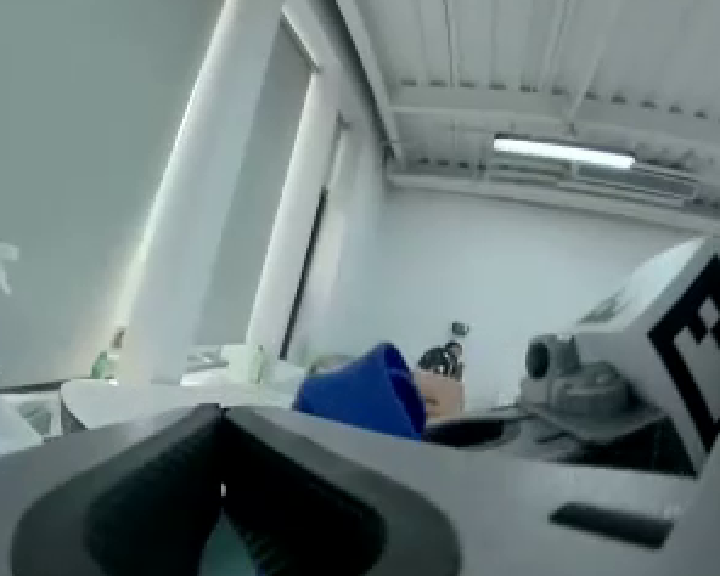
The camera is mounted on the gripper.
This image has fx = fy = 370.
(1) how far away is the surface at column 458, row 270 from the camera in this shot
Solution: 4.140 m
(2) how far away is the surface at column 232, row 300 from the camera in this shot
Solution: 1.968 m
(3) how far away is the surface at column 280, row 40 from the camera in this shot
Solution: 1.868 m
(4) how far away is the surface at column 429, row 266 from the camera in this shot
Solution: 4.185 m
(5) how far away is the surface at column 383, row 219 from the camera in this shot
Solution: 4.307 m
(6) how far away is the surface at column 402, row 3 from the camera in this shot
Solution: 2.107 m
